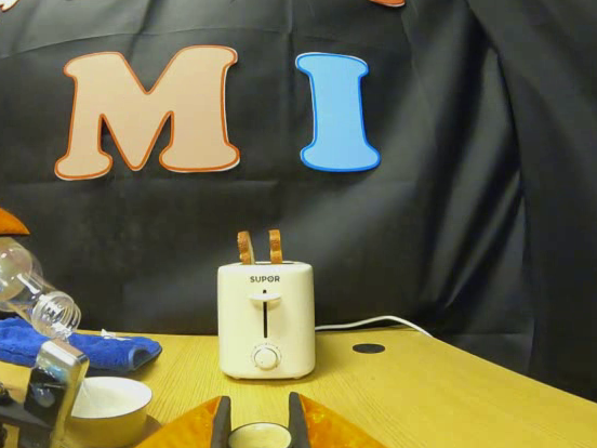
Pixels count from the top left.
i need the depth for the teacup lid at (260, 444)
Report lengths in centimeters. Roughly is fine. 11 centimeters.
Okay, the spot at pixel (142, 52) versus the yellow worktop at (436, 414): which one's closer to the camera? The yellow worktop at (436, 414).
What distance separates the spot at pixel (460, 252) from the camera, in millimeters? 662 millimeters.
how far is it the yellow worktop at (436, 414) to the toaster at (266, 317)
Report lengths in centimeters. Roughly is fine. 24 centimeters.
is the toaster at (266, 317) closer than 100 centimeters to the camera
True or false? True.
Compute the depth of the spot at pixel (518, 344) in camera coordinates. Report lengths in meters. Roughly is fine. 0.60 meters.
